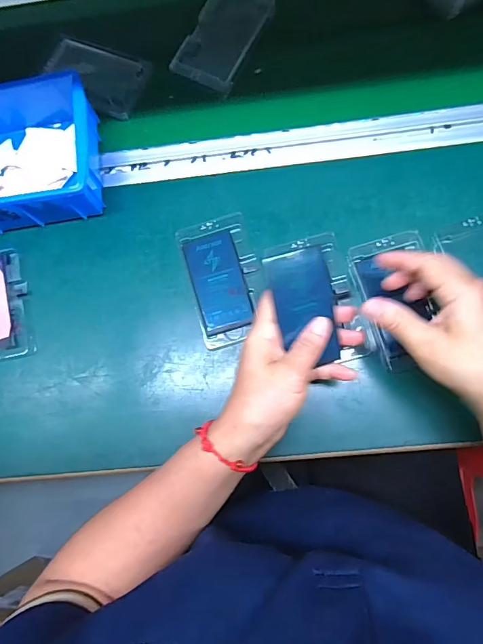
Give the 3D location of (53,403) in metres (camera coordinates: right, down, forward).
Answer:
(-0.189, 0.082, 0.410)

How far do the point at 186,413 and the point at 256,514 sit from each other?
0.366 feet

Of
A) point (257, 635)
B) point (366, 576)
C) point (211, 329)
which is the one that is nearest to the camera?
point (257, 635)

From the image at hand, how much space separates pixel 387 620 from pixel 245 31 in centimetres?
55.0

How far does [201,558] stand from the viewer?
0.916 feet

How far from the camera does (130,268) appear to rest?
43.3 centimetres

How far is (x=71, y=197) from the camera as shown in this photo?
15.52 inches

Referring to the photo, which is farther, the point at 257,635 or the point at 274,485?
the point at 274,485

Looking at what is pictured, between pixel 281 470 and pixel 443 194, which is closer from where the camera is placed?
pixel 443 194

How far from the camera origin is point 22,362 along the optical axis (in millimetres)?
416

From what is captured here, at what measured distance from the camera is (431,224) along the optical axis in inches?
15.97

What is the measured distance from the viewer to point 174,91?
0.465 meters

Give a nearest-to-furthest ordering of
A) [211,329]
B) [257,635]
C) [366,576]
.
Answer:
[257,635]
[366,576]
[211,329]

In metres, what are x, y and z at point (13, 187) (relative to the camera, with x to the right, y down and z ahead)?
(-0.246, -0.146, 0.441)

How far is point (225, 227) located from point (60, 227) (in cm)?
18.1

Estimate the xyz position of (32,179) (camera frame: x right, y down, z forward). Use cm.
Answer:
(-22.7, -15.4, 44.2)

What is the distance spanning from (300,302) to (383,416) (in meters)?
0.147

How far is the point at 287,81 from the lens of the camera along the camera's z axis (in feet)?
1.587

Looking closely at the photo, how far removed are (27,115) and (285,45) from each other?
0.303m

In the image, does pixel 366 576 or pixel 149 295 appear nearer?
pixel 366 576

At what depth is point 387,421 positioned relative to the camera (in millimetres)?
380

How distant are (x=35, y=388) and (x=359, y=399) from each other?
0.322m

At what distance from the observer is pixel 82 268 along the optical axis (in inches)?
17.36
